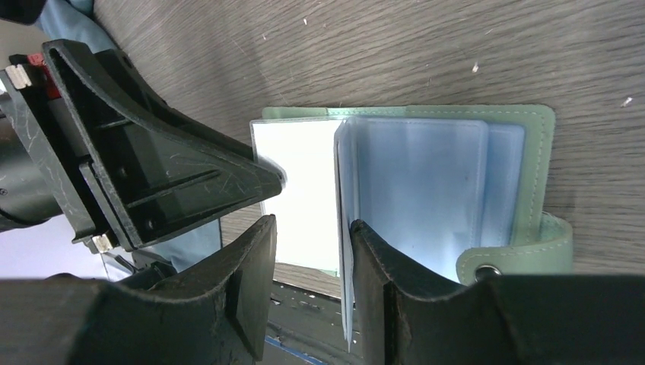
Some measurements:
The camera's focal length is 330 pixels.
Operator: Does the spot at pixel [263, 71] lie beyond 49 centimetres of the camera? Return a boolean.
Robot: false
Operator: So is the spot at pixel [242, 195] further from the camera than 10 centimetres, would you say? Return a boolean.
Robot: true
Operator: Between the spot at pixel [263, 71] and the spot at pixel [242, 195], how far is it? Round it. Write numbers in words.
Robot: eight centimetres
